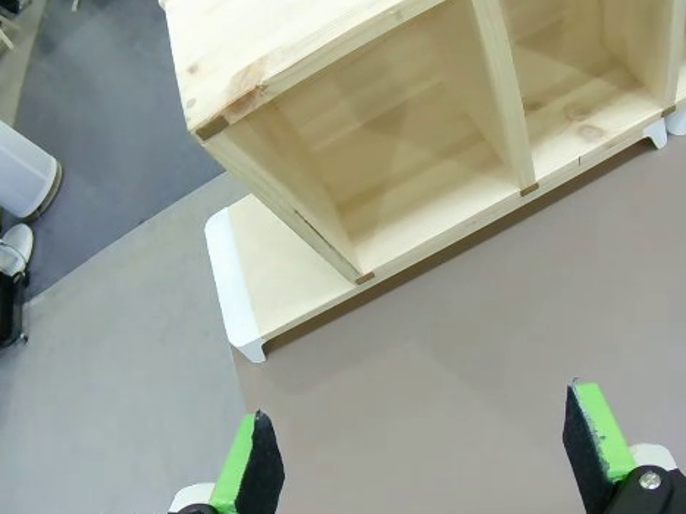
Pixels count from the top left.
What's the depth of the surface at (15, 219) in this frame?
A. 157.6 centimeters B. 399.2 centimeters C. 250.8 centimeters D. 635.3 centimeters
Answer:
C.
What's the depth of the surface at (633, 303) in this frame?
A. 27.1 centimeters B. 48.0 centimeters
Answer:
B.
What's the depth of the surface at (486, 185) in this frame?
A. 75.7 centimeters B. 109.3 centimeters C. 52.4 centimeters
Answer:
C.
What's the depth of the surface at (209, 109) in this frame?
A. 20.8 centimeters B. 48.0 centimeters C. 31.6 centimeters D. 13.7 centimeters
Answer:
C.
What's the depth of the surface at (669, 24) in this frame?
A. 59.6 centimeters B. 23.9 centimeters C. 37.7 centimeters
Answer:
C.
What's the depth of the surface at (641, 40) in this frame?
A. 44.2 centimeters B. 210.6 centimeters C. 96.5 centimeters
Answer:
A.
